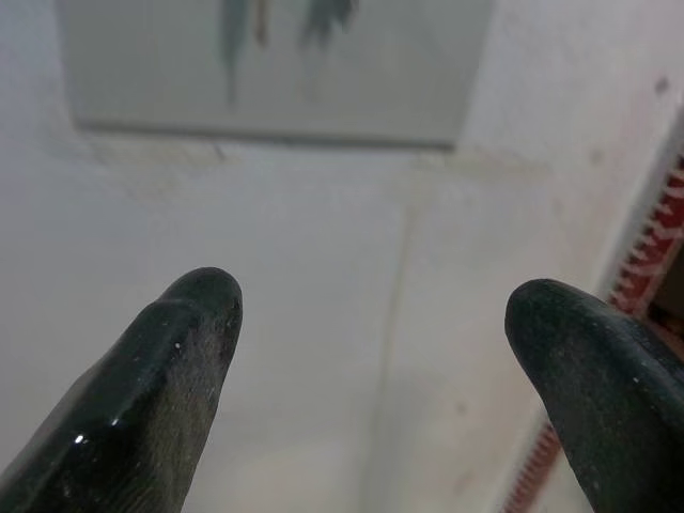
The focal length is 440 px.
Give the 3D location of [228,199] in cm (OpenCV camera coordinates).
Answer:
(-9.7, -4.5, 35.4)

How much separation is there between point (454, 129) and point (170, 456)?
372mm

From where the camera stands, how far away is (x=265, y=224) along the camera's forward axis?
377mm

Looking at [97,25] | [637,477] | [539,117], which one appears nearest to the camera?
[637,477]

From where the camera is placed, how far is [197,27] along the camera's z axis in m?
0.283

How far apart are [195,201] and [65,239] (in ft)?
0.329

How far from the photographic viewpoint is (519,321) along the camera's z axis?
0.099m

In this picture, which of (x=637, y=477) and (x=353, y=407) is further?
(x=353, y=407)

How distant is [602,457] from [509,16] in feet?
1.215

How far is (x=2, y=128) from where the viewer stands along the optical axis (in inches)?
11.08

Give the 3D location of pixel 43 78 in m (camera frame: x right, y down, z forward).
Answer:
(-0.192, -0.112, 0.274)

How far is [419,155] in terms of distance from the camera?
389 mm

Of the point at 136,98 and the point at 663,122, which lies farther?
the point at 663,122

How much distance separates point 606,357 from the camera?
2.78 inches

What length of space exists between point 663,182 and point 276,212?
16.64 inches

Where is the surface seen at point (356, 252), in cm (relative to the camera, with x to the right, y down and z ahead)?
(0.9, -0.2, 42.3)

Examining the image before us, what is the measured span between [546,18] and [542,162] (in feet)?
0.439

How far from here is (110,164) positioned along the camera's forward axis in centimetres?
31.3

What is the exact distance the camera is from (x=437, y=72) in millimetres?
353

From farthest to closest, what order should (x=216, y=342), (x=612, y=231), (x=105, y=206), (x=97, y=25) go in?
(x=612, y=231), (x=105, y=206), (x=97, y=25), (x=216, y=342)

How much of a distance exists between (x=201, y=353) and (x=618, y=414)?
2.72 inches

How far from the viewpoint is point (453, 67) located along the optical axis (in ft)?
1.169
